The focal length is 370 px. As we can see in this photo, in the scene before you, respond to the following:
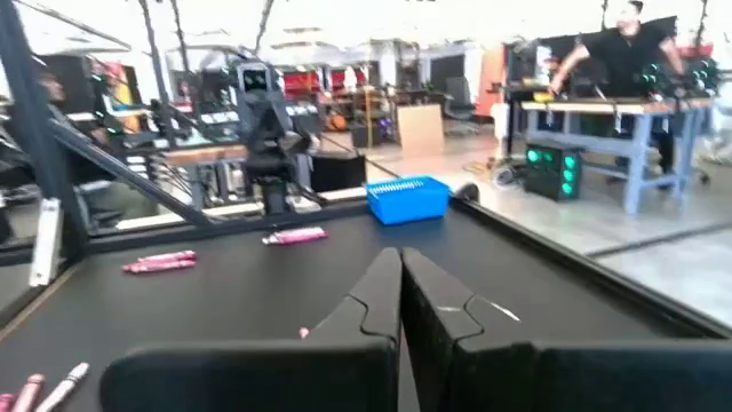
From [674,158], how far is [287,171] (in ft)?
11.57

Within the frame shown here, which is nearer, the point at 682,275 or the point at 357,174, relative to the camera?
the point at 682,275

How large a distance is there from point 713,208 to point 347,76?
13.002ft

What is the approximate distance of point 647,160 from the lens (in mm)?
3120

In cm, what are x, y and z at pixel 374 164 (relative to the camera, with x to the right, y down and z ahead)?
(12.3, -49.1, 457.6)

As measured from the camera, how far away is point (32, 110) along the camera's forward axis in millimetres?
591

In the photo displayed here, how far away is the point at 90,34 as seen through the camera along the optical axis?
9.154 feet

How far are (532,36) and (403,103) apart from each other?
5.765ft

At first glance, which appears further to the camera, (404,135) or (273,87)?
(404,135)

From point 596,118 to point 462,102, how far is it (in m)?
2.12

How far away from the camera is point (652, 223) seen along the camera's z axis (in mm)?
2602

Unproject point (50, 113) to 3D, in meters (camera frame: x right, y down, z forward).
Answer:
(-0.522, -0.150, 0.612)

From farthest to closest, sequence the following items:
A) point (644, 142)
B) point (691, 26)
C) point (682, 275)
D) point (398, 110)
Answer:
point (398, 110) → point (691, 26) → point (644, 142) → point (682, 275)

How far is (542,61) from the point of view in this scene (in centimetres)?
369.2

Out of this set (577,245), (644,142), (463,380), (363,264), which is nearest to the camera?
(463,380)

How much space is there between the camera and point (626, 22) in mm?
2751

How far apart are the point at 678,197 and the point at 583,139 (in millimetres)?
932

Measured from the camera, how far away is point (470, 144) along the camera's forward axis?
5.24m

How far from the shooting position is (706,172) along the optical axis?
11.542 ft

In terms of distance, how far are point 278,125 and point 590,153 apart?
139.00 inches

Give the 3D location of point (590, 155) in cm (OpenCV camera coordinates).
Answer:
(204.5, -44.3, 333.2)

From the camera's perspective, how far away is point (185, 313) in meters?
0.45
